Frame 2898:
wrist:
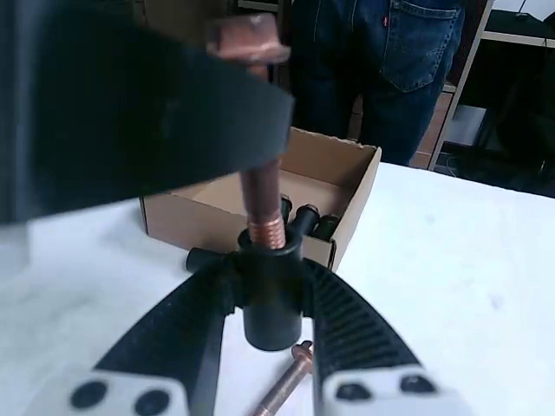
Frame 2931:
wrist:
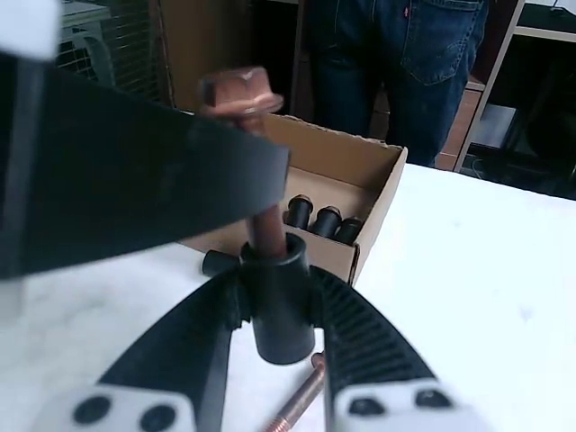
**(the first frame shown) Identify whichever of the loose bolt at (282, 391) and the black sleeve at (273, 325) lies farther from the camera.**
The loose bolt.

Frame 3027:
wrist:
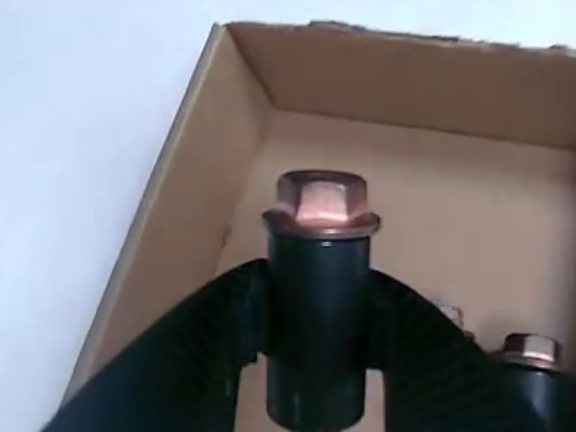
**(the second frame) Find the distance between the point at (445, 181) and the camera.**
Roughly 43 cm.

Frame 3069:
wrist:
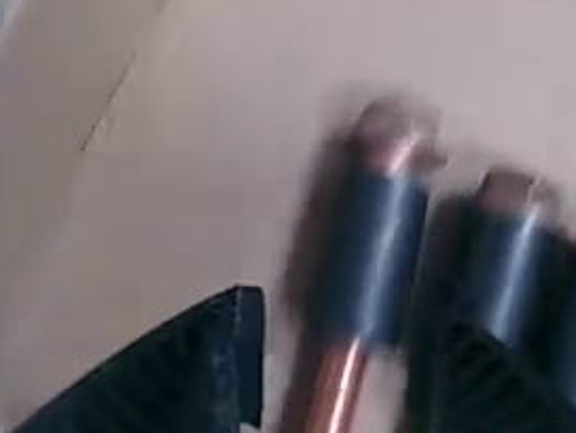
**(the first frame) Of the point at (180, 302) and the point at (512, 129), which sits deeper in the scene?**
The point at (512, 129).

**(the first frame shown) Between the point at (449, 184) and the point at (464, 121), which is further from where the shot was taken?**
The point at (464, 121).

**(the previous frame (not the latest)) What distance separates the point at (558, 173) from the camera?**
Roughly 21 cm.

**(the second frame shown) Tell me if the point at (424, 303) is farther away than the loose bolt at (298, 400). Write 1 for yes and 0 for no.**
1

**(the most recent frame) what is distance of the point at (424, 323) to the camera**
Roughly 19 cm.

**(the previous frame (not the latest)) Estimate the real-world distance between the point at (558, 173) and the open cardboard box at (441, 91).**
Roughly 5 cm.

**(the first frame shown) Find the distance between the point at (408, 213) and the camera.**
Roughly 37 cm.

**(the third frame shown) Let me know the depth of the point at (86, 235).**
Roughly 26 cm.

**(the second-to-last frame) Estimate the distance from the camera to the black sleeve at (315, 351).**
Roughly 13 cm.

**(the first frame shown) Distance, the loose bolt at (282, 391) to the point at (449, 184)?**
Roughly 30 cm.

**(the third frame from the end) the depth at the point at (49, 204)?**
Roughly 5 cm.

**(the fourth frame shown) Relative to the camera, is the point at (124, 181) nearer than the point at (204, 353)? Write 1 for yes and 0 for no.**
0

